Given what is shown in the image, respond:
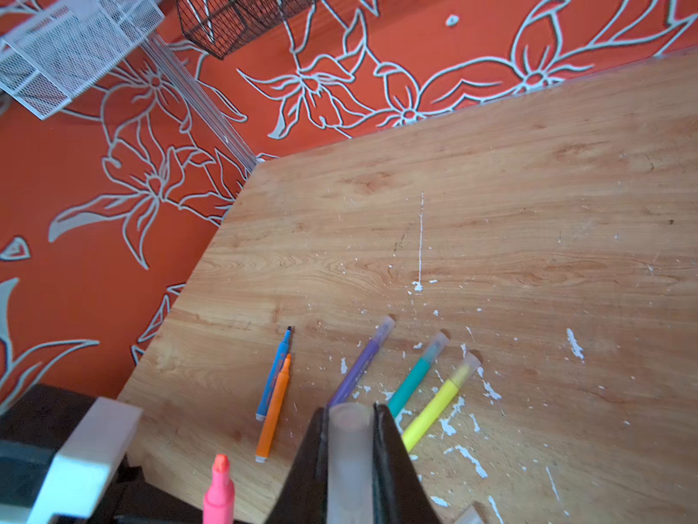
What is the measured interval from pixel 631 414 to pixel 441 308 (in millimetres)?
183

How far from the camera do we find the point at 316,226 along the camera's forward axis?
22.72 inches

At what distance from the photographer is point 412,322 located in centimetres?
37.6

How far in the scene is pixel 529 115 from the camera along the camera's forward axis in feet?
1.534

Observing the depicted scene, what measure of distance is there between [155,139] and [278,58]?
0.337m

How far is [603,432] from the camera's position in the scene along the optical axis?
246mm

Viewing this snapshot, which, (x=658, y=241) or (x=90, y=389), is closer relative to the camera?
(x=658, y=241)

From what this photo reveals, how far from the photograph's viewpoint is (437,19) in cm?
48.3

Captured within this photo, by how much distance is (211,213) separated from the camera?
2.623 ft

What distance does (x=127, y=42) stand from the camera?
22.55 inches

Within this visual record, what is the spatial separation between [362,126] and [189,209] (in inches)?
18.79

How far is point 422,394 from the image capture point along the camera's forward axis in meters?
0.326

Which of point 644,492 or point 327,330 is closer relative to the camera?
point 644,492

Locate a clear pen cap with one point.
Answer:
[349,453]

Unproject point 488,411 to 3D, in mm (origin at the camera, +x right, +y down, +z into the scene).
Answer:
(137, 136, 290)

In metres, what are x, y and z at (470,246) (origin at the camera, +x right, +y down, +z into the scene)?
(0.163, -0.019, 0.393)

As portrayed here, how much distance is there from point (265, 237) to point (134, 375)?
360 mm

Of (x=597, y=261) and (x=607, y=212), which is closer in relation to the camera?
(x=597, y=261)
